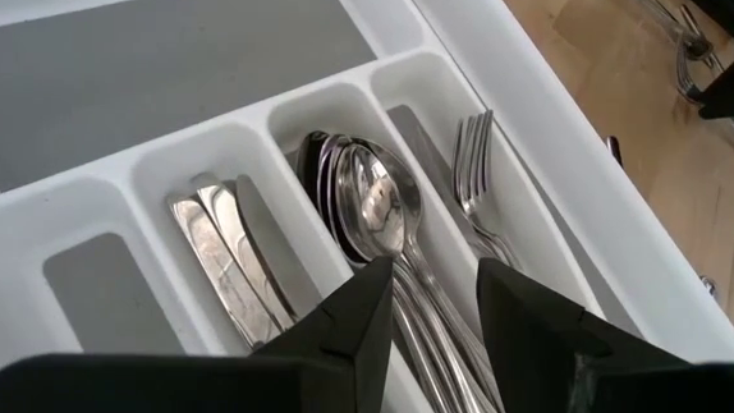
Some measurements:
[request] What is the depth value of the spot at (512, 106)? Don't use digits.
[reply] Twenty-nine centimetres.
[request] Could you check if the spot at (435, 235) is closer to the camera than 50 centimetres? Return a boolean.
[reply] True
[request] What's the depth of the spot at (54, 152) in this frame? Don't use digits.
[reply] Twenty centimetres.
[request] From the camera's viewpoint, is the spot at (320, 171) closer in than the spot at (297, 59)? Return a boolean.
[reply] True
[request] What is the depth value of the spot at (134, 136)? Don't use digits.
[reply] Twenty-two centimetres.
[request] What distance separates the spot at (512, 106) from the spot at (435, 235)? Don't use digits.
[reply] Thirteen centimetres.
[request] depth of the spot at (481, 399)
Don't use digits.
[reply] Twenty-one centimetres.
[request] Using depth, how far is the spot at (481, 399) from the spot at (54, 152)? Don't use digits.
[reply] Twenty-five centimetres.
